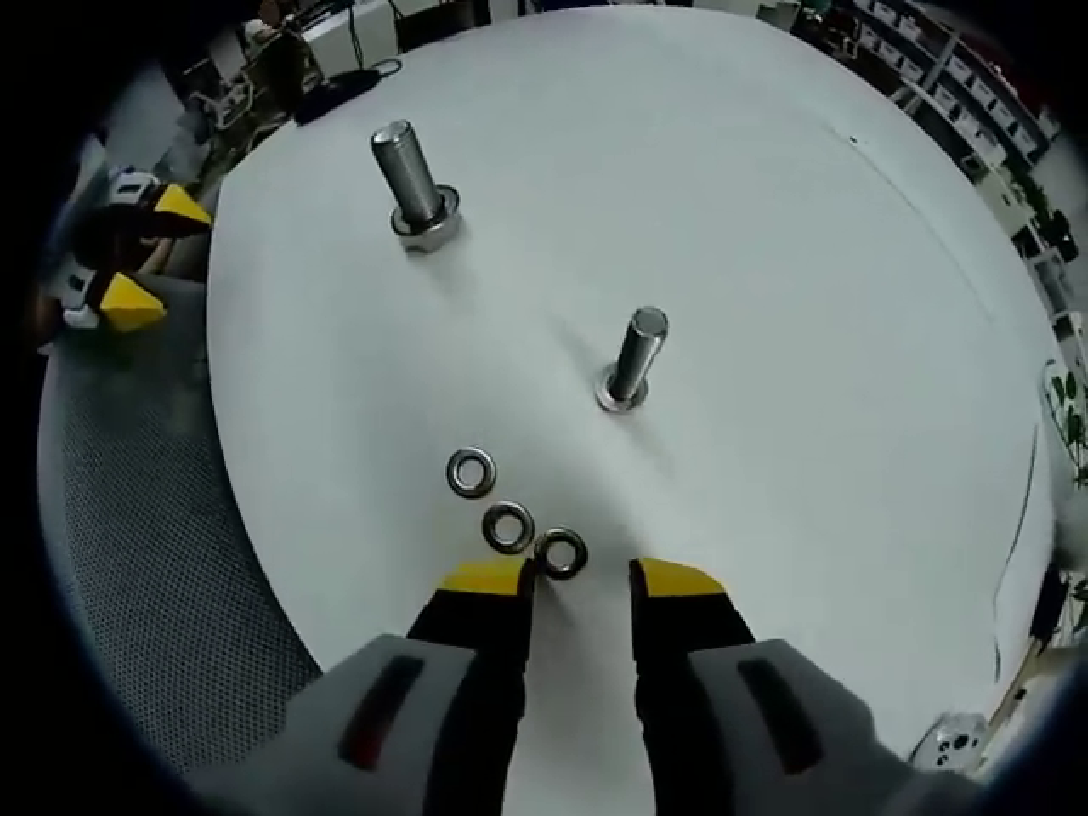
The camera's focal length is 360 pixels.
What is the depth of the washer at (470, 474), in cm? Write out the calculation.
Real span: about 2.0 cm
Opposite edges: (470, 447), (470, 498)
Apparent span = 498 - 447 = 51 px
Depth = focal length * real span / apparent span = 360 * 2.0 / 51 = 14.1 cm
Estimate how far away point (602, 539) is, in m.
0.126
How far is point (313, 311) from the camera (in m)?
0.154
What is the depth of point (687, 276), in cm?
15.3
